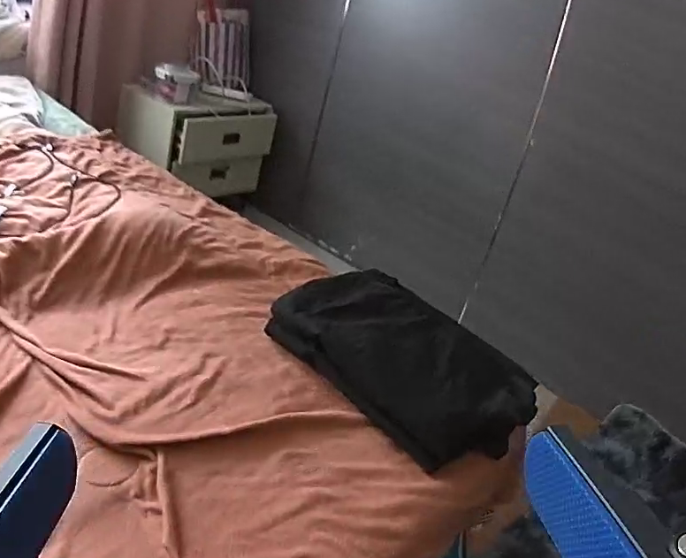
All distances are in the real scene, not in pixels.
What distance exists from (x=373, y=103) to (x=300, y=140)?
32.1 cm

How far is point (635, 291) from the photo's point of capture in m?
1.29

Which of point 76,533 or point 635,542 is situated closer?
point 635,542

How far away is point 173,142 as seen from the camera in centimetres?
156.5

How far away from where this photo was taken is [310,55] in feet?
5.59

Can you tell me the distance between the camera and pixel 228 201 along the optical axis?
1.94m

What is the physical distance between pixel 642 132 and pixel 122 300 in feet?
4.02

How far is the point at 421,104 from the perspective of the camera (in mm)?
1531

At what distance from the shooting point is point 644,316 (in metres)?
1.29

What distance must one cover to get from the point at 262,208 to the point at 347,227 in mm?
383

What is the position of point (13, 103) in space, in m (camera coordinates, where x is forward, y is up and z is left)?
(1.164, 0.453, 0.842)

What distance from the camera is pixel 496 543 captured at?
970mm

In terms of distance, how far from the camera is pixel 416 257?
1673mm

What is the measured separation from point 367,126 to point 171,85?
62.7 centimetres

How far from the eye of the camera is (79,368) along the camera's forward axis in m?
0.54

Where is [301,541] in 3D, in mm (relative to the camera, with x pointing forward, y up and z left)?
(434, -229, 33)

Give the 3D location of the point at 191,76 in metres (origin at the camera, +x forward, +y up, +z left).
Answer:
(1.540, 0.622, 0.457)

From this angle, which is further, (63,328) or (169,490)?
(63,328)

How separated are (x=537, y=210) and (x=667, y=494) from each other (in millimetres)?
851

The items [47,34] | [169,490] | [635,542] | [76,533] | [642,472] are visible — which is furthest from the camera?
[47,34]

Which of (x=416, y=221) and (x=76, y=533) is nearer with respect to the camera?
(x=76, y=533)

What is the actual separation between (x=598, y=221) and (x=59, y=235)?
4.062ft

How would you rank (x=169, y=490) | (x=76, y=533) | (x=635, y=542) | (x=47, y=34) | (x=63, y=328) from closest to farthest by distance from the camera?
(x=635, y=542), (x=76, y=533), (x=169, y=490), (x=63, y=328), (x=47, y=34)
